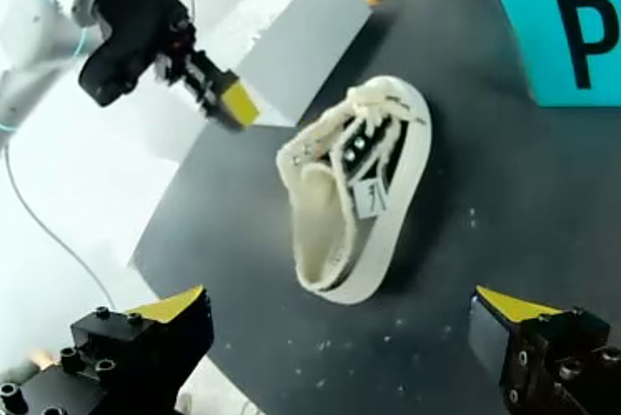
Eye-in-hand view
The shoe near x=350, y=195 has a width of 13.9 centimeters.
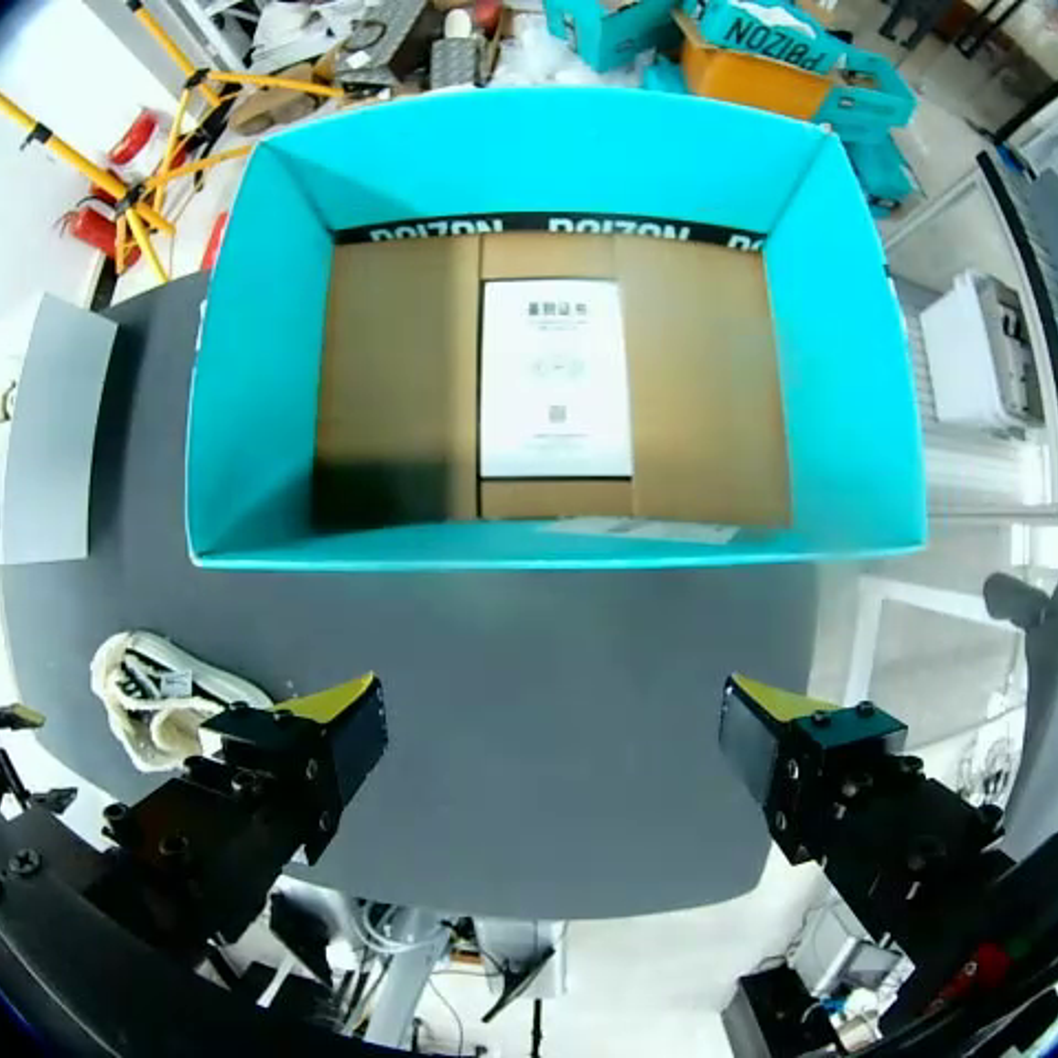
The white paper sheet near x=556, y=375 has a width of 11.3 centimeters.
